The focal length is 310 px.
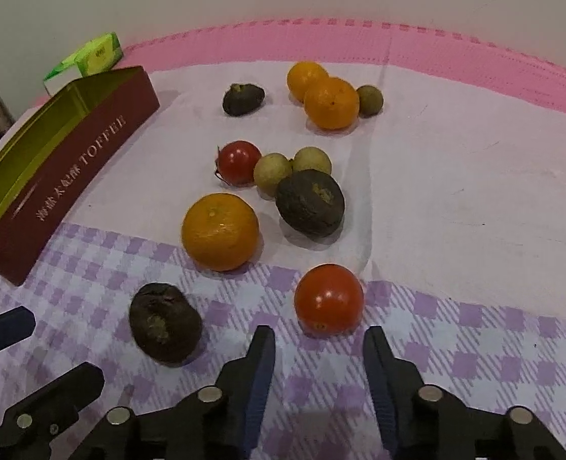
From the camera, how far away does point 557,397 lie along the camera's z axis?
9.3 centimetres

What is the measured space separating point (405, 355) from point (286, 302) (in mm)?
63

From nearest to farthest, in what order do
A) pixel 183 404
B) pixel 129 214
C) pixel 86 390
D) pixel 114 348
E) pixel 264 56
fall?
pixel 183 404 → pixel 86 390 → pixel 114 348 → pixel 129 214 → pixel 264 56

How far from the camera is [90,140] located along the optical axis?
0.231 meters

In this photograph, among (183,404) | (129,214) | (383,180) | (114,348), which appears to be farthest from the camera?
(129,214)

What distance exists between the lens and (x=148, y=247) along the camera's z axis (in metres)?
0.187

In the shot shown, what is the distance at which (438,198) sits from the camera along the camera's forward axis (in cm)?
17.4

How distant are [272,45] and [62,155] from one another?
27.7cm

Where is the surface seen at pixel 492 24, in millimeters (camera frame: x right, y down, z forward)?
(279, -302, 296)

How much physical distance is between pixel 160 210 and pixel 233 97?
113 millimetres

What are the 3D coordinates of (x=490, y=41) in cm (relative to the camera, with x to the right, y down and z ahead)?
(28.3, -28.1, 31.5)

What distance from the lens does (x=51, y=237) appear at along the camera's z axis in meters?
0.214

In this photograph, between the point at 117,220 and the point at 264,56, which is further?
the point at 264,56

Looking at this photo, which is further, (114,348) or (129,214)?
(129,214)

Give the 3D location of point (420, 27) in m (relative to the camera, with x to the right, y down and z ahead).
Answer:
(0.184, -0.297, 0.348)

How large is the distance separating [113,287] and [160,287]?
6.2 cm

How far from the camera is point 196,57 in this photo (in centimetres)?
37.1

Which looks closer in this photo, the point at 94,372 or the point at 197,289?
the point at 94,372

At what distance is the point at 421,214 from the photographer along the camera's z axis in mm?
169

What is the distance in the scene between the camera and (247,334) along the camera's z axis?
0.144 metres

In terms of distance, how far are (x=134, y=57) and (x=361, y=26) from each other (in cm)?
38.3

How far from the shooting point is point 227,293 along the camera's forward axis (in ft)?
0.522

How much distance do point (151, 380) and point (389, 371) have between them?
0.118m
